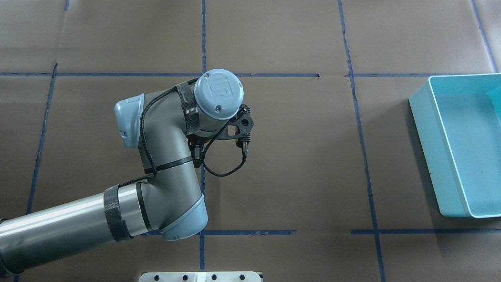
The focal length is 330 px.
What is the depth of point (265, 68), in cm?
90.3
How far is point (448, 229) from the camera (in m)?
0.764
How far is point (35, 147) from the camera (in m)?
0.823
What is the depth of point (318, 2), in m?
0.983
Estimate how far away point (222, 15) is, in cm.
97.0
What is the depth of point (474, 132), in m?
0.841
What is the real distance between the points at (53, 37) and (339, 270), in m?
0.935
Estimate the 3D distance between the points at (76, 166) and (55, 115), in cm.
15.2
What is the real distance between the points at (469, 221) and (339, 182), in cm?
30.3
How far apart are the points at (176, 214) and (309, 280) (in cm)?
42.1
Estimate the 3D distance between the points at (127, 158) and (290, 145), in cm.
40.3
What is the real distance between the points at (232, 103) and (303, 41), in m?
0.532
